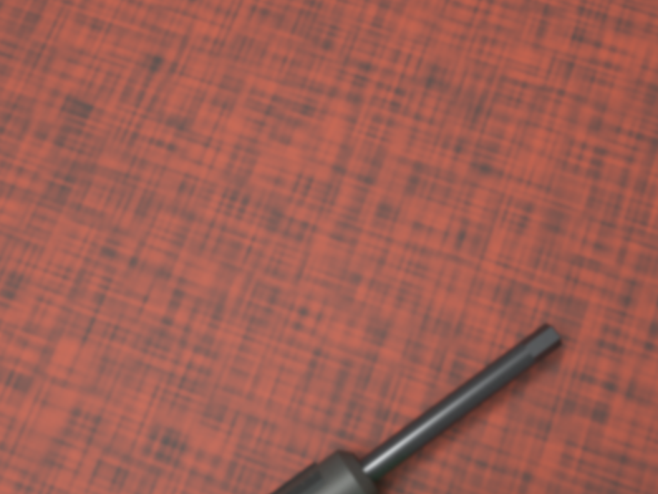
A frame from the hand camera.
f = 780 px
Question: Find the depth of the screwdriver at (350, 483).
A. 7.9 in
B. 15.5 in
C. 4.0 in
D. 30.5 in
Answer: A

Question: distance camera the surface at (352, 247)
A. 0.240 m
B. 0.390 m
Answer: A

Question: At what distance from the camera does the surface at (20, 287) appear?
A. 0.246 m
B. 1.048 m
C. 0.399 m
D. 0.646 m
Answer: A

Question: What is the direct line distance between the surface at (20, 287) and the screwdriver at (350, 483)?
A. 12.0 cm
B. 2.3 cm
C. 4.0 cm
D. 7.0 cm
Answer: A

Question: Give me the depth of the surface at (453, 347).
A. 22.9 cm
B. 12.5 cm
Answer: A

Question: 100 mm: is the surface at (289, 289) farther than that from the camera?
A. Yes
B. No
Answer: A

